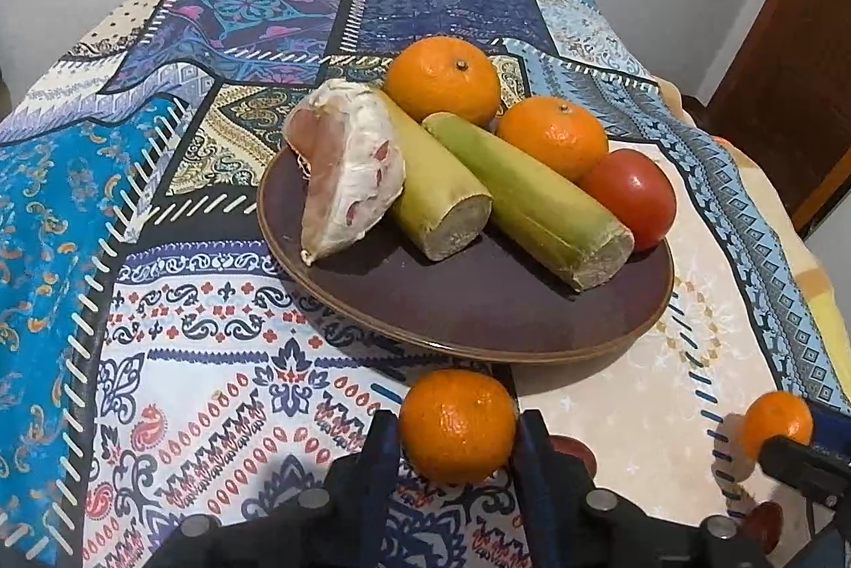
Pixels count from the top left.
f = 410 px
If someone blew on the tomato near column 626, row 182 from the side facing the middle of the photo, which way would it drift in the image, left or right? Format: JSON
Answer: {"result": "right"}
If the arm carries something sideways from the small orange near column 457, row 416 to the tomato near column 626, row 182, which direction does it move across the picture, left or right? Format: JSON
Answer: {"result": "right"}
